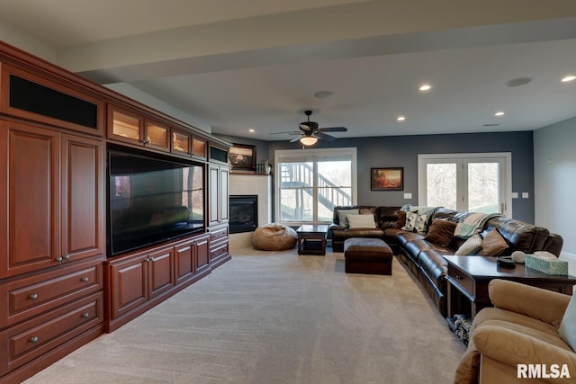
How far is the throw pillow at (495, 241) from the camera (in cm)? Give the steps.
Endpoints: (478, 254), (500, 234)
True span ~ 31.6 cm
Span in the image = sqrt((500 - 478)**2 + (254 - 234)**2) = 30 px
Focal length ~ 250 px
Depth = focal length * true span / span in the image = 250 * 31.6 / 30 = 263.3 cm
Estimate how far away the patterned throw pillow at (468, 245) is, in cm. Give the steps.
Endpoints: (455, 255), (480, 235)
True span ~ 36.6 cm
Span in the image = sqrt((480 - 455)**2 + (255 - 235)**2) = 32 px
Depth = focal length * true span / span in the image = 250 * 36.6 / 32 = 285.9 cm
